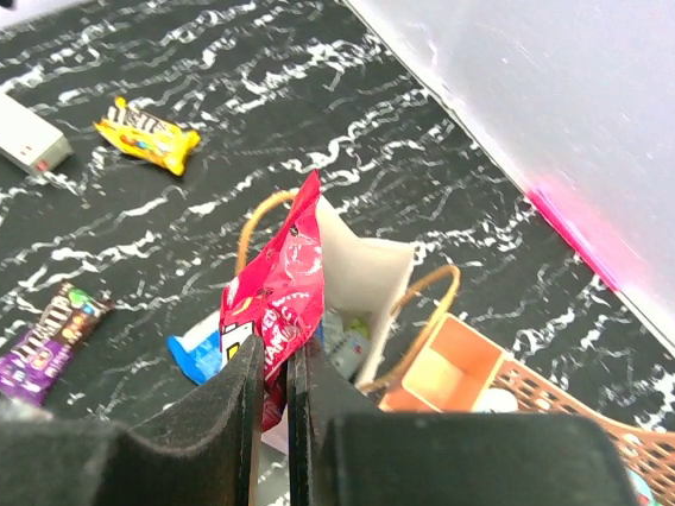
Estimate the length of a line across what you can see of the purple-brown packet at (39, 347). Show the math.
Physical size ≈ 11.9 cm
Edge pixels: (5, 395), (81, 290)
Apparent size = √((81 − 5)² + (395 − 290)²) = 130 px
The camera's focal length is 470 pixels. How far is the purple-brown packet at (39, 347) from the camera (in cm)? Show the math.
Distance from the camera = focal length × physical size / apparent size = 470 × 11.9 / 130 = 43.0 cm
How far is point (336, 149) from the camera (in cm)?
59.6
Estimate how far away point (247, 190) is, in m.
0.560
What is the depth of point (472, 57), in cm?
58.6
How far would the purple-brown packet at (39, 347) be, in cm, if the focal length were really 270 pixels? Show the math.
Distance from the camera = focal length × physical size / apparent size = 270 × 11.9 / 130 = 24.7 cm
